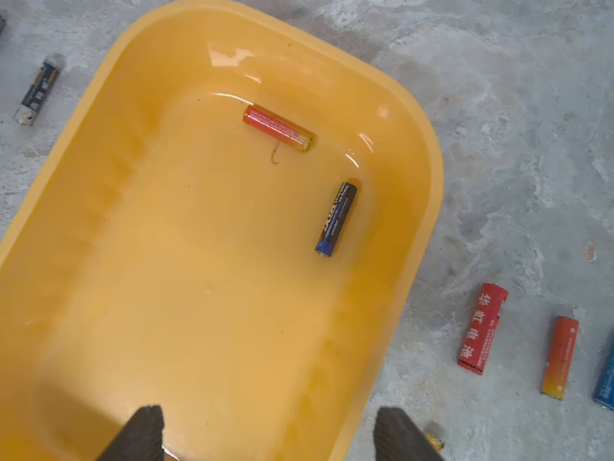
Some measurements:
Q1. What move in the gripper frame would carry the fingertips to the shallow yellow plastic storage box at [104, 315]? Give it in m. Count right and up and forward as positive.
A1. -0.097, -0.068, 0.112

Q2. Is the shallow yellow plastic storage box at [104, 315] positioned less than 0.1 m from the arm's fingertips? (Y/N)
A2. N

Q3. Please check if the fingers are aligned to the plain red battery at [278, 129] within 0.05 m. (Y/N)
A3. Y

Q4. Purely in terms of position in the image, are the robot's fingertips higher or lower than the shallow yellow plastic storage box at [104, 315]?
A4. lower

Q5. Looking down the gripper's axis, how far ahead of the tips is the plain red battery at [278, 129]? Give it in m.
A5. 0.165

